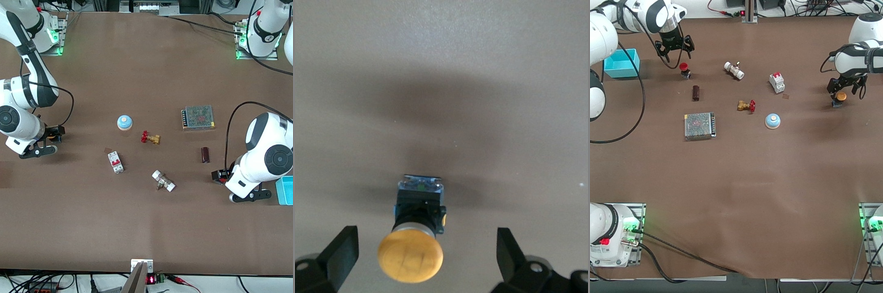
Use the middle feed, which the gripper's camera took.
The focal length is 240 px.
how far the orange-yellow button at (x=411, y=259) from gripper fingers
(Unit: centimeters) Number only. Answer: 3.4
